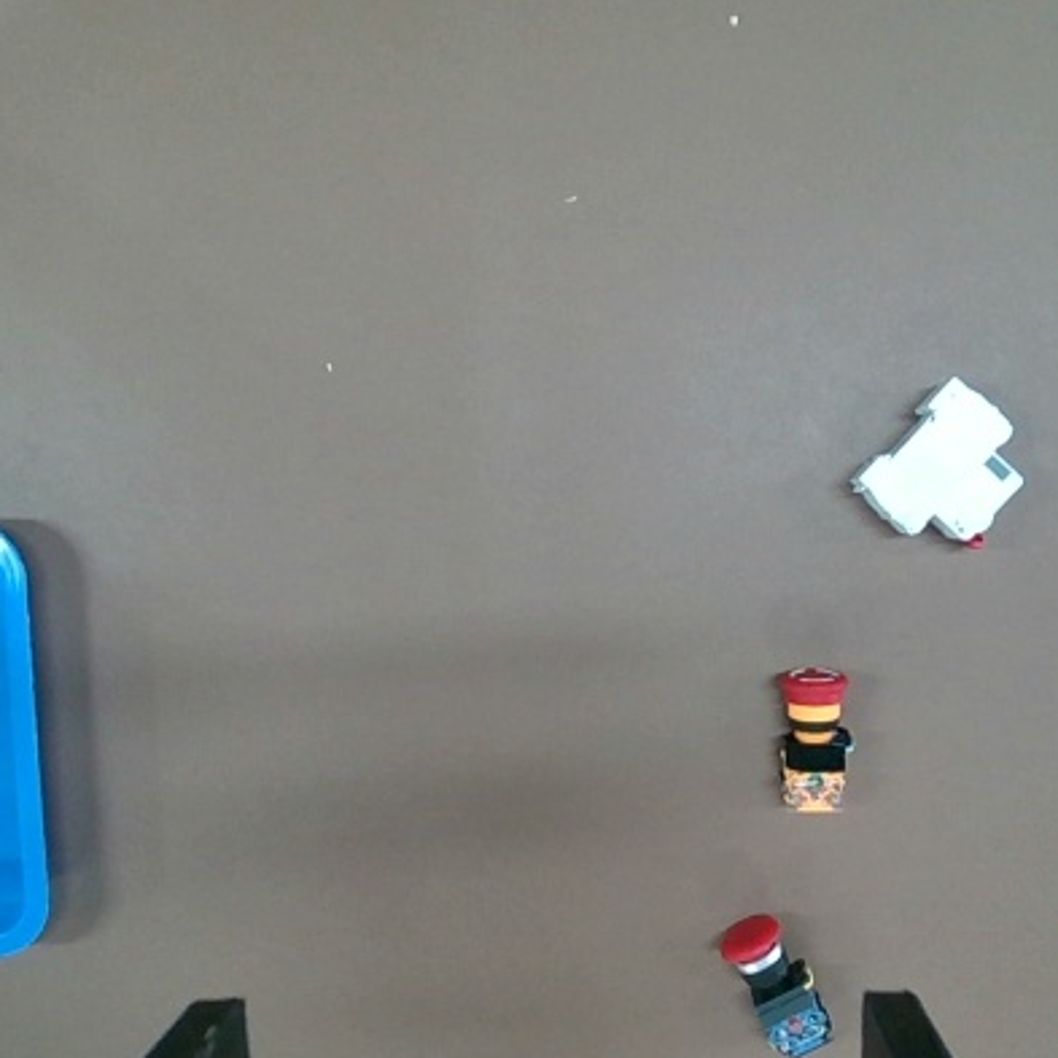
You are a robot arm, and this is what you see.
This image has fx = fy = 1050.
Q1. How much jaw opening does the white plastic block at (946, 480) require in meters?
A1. 0.081 meters

